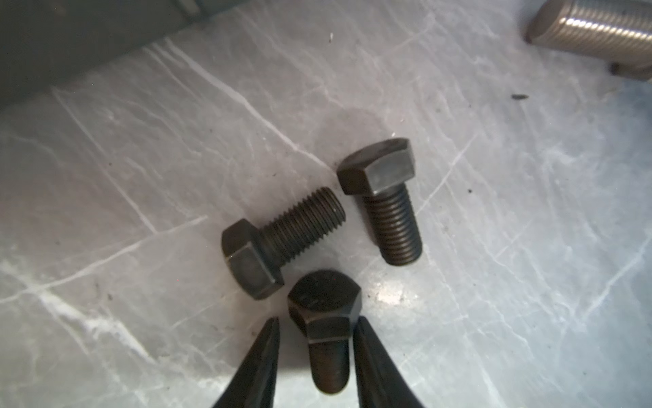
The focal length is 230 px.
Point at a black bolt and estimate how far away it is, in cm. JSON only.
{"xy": [256, 250], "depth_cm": 7.0}
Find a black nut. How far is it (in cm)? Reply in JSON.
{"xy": [324, 298], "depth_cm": 8.0}
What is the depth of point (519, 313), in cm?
10.3
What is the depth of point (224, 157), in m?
0.09
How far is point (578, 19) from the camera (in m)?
0.07
